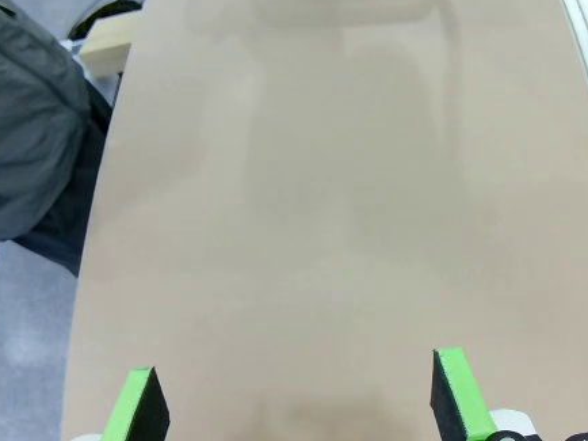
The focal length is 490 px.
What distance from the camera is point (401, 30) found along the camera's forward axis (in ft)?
1.882

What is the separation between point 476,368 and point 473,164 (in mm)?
210

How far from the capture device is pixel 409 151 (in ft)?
1.689

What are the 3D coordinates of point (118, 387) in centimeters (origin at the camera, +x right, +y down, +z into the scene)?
(-18.4, 17.4, 47.5)

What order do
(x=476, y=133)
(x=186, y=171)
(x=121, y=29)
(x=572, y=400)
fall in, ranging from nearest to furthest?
(x=572, y=400) → (x=476, y=133) → (x=186, y=171) → (x=121, y=29)

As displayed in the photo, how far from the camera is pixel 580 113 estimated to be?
497 millimetres

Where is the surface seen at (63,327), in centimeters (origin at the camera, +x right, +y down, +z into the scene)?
(-79.7, 36.5, 154.7)

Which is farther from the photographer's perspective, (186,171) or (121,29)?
(121,29)

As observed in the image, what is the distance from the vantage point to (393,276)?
0.471 meters

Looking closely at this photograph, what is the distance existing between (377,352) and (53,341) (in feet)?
4.754

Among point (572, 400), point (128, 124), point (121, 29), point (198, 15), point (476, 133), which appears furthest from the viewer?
point (121, 29)

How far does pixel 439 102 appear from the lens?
53.0cm

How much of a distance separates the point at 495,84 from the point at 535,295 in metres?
0.246

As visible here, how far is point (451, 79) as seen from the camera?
1.765 feet

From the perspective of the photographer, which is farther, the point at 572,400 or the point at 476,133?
the point at 476,133

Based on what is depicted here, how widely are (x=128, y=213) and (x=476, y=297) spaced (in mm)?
387

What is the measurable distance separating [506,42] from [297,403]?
0.481 metres

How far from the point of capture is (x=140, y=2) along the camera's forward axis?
193.9cm

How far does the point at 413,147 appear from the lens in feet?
1.692

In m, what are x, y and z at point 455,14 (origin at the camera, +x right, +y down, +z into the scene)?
(0.207, -0.264, 0.572)

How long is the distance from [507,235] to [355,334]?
0.182 meters

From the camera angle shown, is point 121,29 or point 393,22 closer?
point 393,22

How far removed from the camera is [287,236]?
50.4cm
